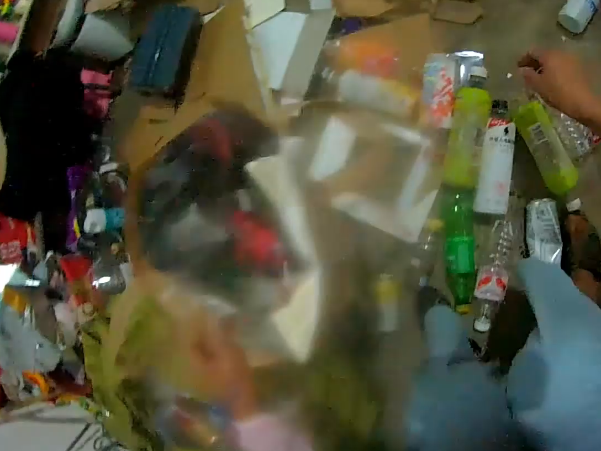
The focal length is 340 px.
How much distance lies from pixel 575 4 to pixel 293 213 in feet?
2.126

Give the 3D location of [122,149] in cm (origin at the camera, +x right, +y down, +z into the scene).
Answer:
(-71.1, -26.9, 116.6)

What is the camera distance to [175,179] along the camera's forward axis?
0.433 meters

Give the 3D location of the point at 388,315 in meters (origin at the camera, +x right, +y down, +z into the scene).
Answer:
(0.168, 0.180, 0.644)

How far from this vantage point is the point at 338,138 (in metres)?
0.663

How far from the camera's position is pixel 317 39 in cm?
66.3

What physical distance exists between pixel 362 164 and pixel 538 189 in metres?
0.341

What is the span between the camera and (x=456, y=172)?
1.834 ft

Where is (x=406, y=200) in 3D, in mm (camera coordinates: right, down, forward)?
(200, -46, 617)

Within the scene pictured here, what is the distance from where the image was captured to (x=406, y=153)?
603mm

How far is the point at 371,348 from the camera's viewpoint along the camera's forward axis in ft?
2.173

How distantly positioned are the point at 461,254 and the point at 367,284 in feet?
0.630

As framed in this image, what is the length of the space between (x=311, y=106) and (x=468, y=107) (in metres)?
0.324

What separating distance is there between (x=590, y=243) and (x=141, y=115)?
1.292m

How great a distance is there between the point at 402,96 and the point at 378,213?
0.759ft

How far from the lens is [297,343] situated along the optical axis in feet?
0.970

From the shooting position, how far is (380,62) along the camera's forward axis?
0.580m

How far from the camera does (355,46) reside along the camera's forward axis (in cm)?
58.7
